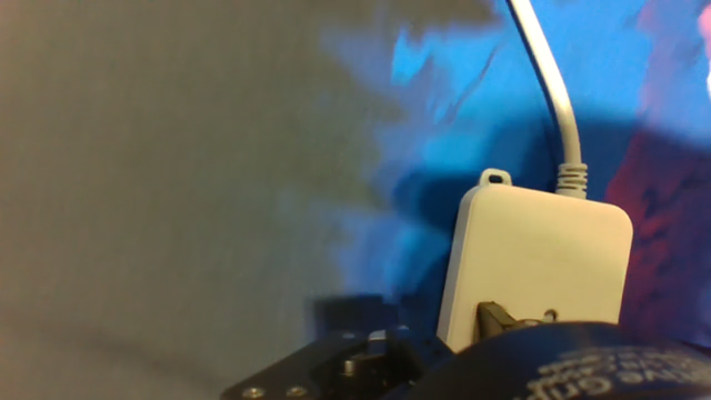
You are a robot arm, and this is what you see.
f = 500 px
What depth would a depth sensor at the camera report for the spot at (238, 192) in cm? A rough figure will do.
23 cm
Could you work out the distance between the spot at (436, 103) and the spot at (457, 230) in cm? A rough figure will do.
6 cm
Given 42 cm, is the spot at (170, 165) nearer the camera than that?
yes
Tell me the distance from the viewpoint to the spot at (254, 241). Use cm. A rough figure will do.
23 cm
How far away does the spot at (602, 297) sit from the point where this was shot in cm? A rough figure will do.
21 cm
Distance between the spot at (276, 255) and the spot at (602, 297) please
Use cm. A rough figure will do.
14 cm
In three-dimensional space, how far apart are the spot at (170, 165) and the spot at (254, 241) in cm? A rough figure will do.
5 cm
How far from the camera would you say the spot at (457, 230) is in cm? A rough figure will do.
23 cm
